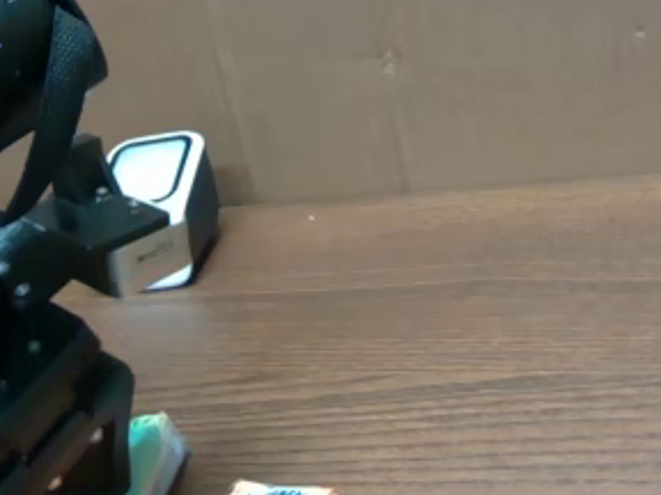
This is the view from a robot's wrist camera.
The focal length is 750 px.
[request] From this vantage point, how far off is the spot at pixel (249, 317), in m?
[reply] 0.517m
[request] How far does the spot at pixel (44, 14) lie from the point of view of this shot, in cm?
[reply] 21.8cm
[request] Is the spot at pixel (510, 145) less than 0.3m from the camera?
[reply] no
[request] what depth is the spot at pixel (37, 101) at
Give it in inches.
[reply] 9.0in
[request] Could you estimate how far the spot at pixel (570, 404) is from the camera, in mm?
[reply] 372mm
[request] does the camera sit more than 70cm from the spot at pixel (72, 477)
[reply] no
